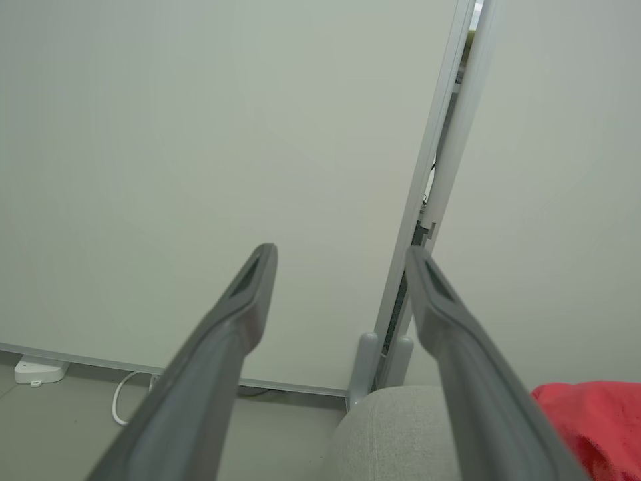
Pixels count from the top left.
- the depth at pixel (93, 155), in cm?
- 58.7 cm
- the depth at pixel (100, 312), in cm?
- 69.0 cm
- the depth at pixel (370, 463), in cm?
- 32.5 cm
